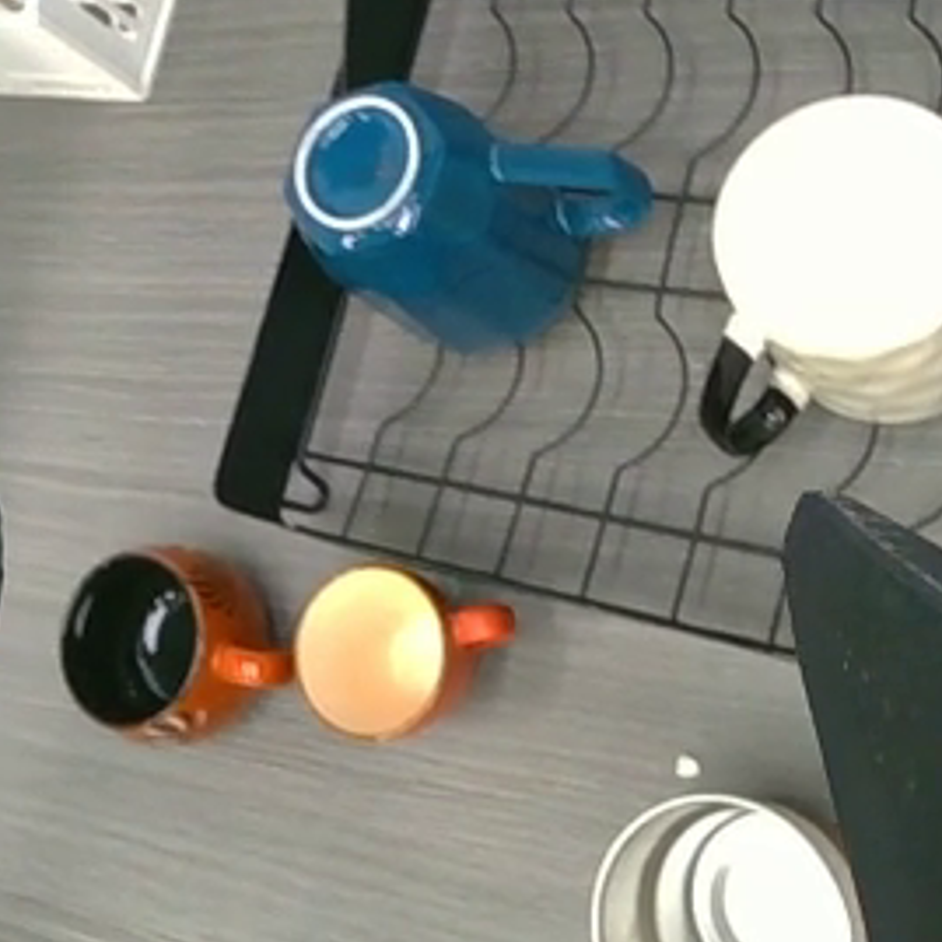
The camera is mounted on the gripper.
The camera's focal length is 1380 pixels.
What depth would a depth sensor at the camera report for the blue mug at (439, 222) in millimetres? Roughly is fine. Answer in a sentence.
Its depth is about 458 millimetres.
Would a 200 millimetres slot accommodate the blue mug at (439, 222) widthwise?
Yes
